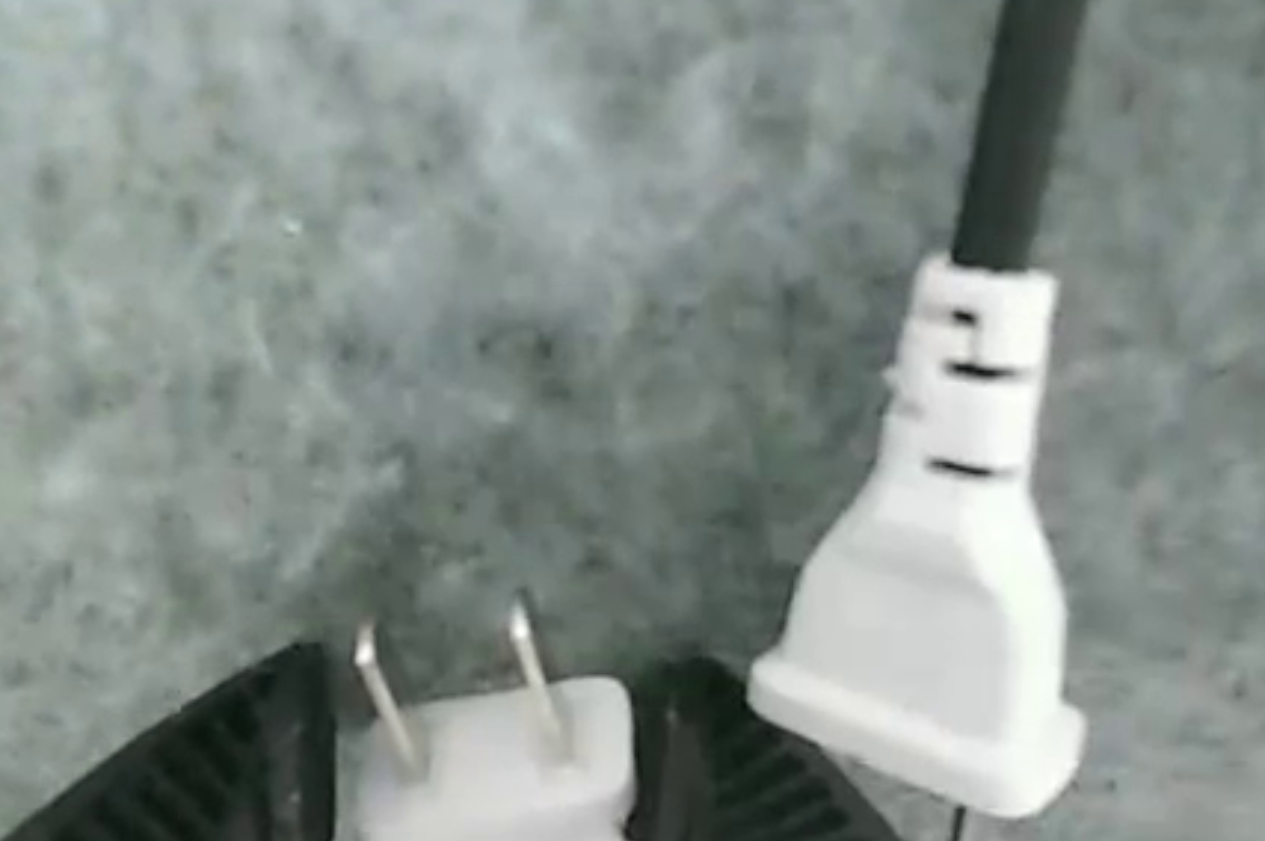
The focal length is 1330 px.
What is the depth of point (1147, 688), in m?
0.130
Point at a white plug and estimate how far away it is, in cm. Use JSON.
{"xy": [499, 795], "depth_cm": 12.7}
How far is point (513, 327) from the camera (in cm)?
11.3
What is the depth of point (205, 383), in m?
0.116
